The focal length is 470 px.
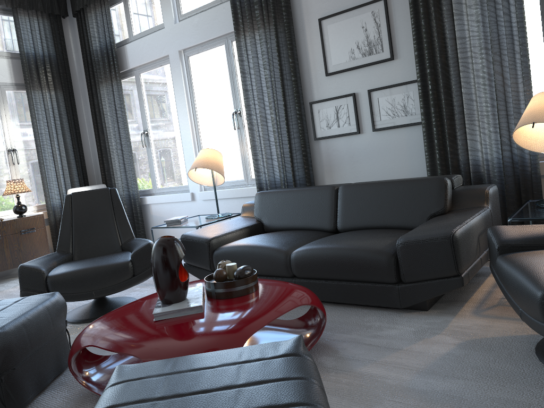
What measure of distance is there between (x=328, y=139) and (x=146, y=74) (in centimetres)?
248

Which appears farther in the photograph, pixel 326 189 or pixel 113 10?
pixel 113 10

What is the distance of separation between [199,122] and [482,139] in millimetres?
2807

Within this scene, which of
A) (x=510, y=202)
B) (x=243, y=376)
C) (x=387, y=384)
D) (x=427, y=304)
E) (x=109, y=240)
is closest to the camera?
(x=243, y=376)

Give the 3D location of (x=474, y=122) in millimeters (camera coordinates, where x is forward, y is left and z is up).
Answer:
(3165, -1362, 421)

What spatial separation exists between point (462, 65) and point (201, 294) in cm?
230

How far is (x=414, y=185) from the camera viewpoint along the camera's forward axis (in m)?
2.85

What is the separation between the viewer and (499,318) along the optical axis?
2.15 metres

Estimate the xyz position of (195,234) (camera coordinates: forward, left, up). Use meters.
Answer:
(3.24, 0.53, -0.34)

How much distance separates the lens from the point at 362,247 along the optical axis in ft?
8.01

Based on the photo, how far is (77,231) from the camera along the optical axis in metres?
3.42

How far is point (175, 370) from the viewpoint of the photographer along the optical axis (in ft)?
4.06

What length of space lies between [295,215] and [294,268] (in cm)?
71

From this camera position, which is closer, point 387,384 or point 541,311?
point 541,311

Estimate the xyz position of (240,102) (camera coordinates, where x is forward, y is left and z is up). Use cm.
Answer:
(451, 30, 79)

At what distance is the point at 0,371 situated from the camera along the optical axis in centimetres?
183

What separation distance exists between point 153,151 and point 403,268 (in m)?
3.78

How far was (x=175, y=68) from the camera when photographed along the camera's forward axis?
4.93 metres

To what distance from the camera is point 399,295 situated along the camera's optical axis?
2.34 m

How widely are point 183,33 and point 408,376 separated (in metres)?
4.04

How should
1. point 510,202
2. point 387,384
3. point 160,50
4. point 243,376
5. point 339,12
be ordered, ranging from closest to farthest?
point 243,376
point 387,384
point 510,202
point 339,12
point 160,50

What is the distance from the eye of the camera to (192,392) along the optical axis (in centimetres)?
110

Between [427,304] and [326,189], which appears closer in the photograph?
[427,304]
